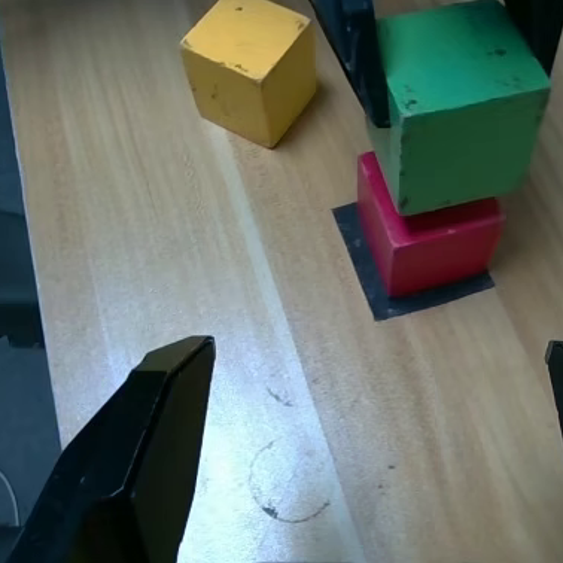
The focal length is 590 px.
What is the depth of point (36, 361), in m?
1.08
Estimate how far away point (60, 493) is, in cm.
7.8
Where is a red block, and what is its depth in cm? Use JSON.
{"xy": [426, 246], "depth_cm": 20.0}
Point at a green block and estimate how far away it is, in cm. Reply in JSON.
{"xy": [457, 106], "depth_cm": 15.5}
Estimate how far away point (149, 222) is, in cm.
24.7
